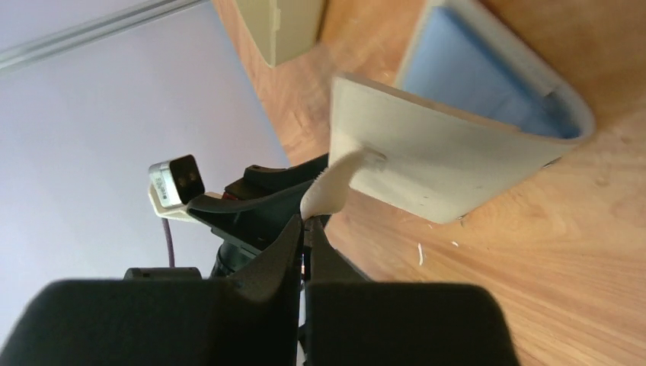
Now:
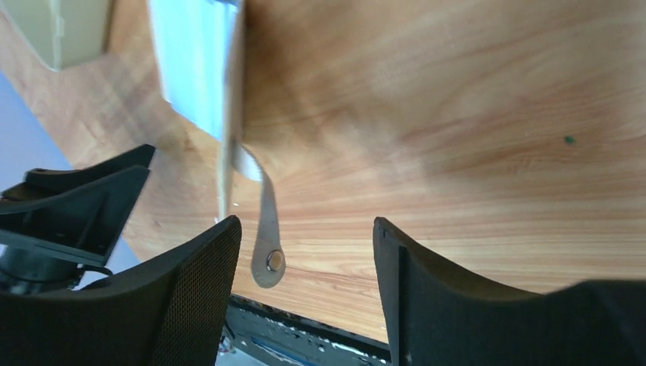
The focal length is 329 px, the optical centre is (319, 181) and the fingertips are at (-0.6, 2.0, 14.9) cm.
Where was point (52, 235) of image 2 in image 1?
[254, 238]
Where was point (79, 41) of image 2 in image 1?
[295, 35]
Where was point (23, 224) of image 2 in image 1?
[233, 224]
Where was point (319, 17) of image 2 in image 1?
out of view
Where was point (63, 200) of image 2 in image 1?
[266, 204]
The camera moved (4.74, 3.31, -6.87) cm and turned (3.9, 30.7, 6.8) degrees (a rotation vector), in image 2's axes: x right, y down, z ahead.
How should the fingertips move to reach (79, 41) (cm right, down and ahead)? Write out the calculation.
Same point in image 1: (295, 35)
Lens distortion: small
Without the rotation = (295, 35) rotated by (-3.9, -30.7, -6.8) degrees = (73, 48)
Disparity in y = 48 − 41 = 7 px, too small to triangulate
Depth ≈ 26.7 cm
Right of the camera ≈ -19.8 cm
Down from the camera ≈ -11.5 cm
From the fingertips = (right, down, depth) − fingertips = (-19.8, -11.5, 26.7) − (-0.6, 2.0, 14.9) = (-19.2, -13.5, 11.8) cm
If I closed now, would that point be between the fingertips? no
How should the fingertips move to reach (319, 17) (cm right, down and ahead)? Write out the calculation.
Same point in image 1: out of view, so can't triangulate
Depth ≈ 15.1 cm
Right of the camera = (x − centre x) × depth / focal length = (319 − 319) × 15.1 / 329 = 0.0 cm
Down from the camera = (y − centre y) × depth / focal length = (17 − 181) × 15.1 / 329 = -7.5 cm
From the fingertips = (right, down, depth) − fingertips = (0.0, -7.5, 15.1) − (-0.6, 2.0, 14.9) = (0.6, -9.5, 0.2) cm
If I closed now, would that point be between the fingertips? no
